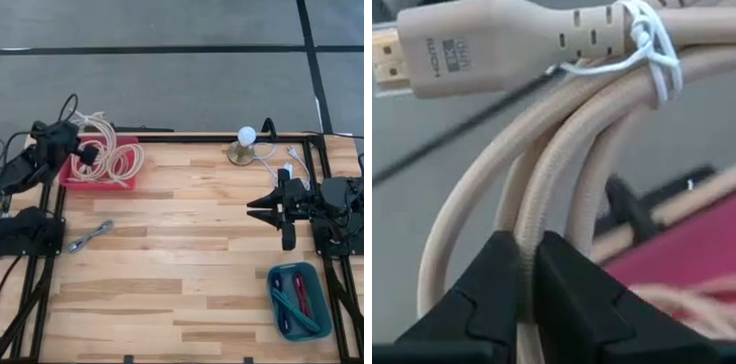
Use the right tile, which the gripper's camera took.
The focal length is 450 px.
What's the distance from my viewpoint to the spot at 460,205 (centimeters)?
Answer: 11.2 cm
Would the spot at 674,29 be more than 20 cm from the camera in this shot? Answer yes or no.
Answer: no
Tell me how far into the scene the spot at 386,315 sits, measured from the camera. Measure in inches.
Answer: 59.7 in
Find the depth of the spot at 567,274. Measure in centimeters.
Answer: 8.2 cm
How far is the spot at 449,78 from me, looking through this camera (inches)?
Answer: 4.0 in
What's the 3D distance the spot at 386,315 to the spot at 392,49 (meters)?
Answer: 1.597 m
